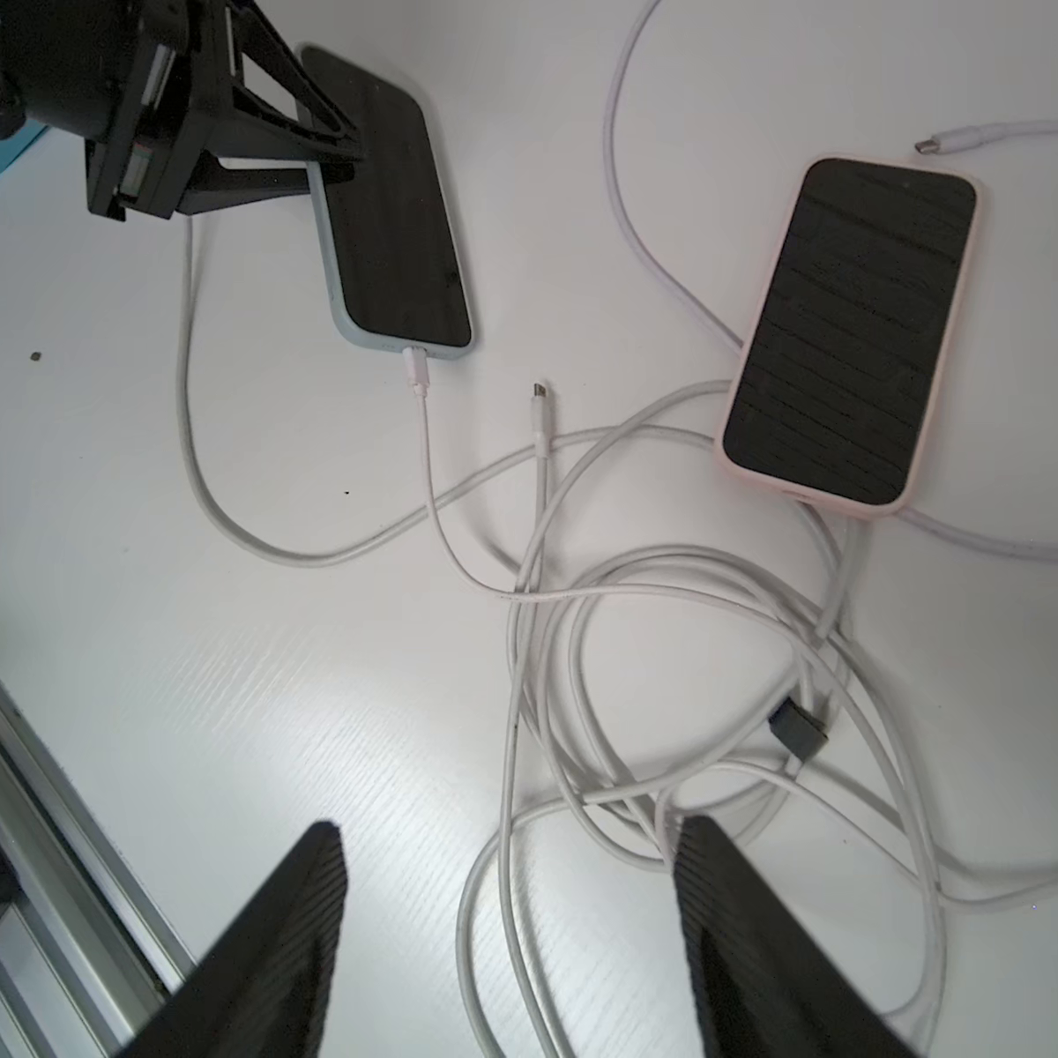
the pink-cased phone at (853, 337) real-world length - 15.4 cm
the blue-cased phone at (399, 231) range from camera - 30.4 cm
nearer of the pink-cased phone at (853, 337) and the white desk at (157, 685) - the pink-cased phone
